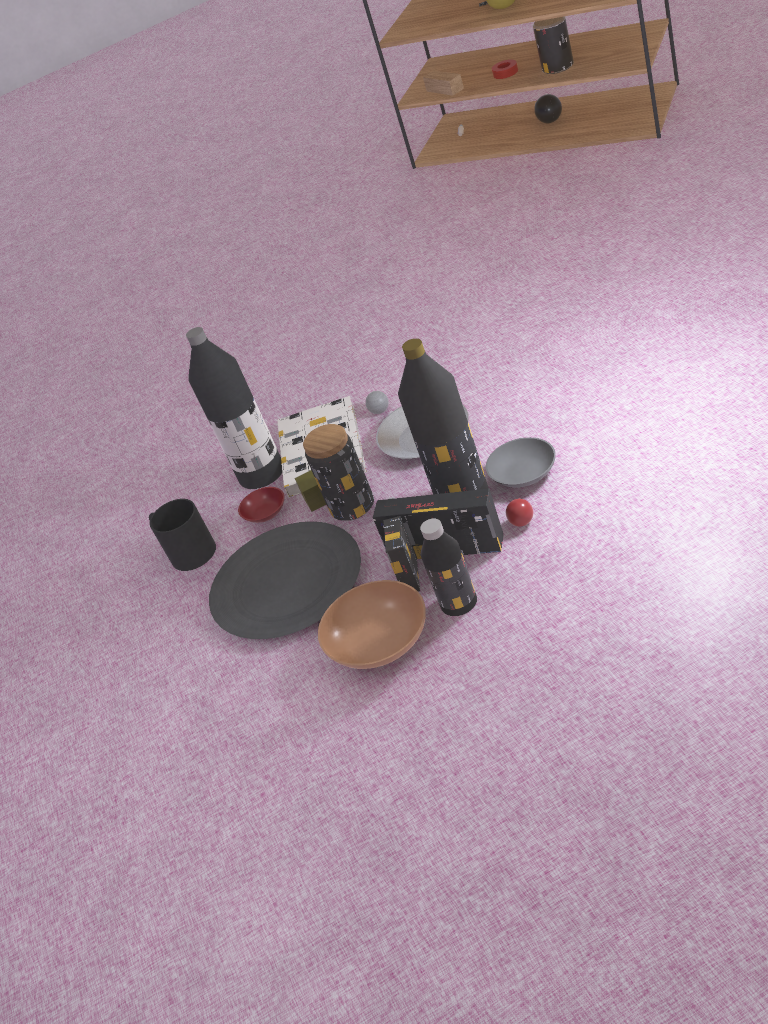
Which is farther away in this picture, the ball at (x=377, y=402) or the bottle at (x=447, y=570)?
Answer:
When the ball at (x=377, y=402) and the bottle at (x=447, y=570) are compared by camera distance, the farther is the ball.
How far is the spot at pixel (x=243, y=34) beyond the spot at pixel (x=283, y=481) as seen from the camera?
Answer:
The extra depth of the spot at pixel (x=243, y=34) over the spot at pixel (x=283, y=481) is 6.8 feet.
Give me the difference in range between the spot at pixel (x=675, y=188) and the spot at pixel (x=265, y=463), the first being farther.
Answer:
With the spot at pixel (x=265, y=463) set to zero depth, the spot at pixel (x=675, y=188) sits at 1.2 feet.
